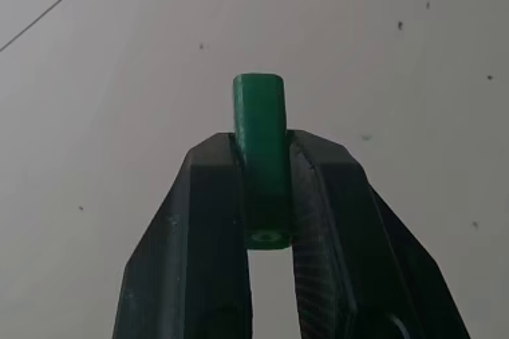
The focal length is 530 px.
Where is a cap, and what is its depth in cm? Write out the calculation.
Location: (261, 146)
Endpoints: (256, 74), (269, 249)
Size in the image = sqrt((269 - 256)^2 + (249 - 74)^2) = 175 px
True size: about 3.2 cm
Distance = focal length * true size / size in the image = 530 * 3.2 / 175 = 9.7 cm
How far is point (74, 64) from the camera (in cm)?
24.6
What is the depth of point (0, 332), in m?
0.164
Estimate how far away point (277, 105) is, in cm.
9.6
